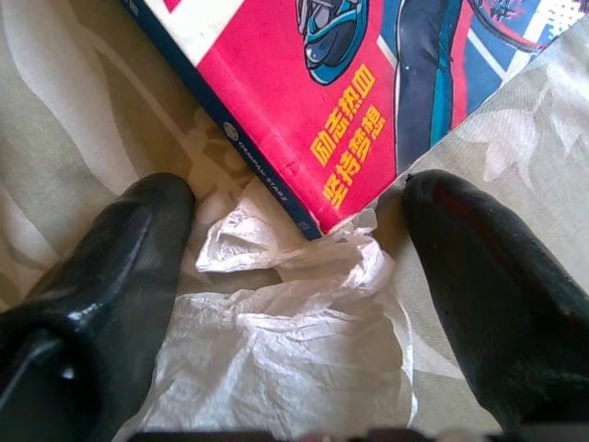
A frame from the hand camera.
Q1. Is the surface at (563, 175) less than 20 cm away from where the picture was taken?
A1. Yes

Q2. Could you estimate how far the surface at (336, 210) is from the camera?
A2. 9 cm.

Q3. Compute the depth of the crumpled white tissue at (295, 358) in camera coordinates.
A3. Roughly 9 cm from the viewpoint.

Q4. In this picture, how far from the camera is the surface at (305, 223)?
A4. Roughly 9 cm from the viewpoint.

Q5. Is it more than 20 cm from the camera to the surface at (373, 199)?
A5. No

